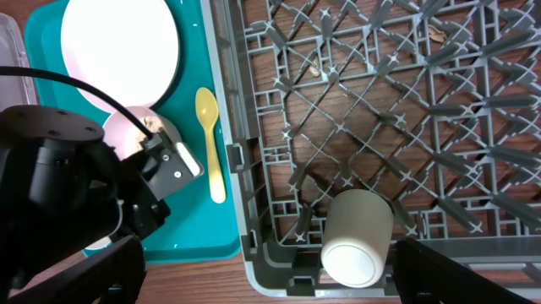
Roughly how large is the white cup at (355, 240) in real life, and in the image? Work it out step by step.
Real size ≈ 10.3 cm
Endpoints: (347, 286), (366, 190)
Apparent size = √((366 − 347)² + (286 − 190)²) = 98 px
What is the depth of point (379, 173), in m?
0.329
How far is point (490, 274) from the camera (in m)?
0.270
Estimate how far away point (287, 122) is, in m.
0.349
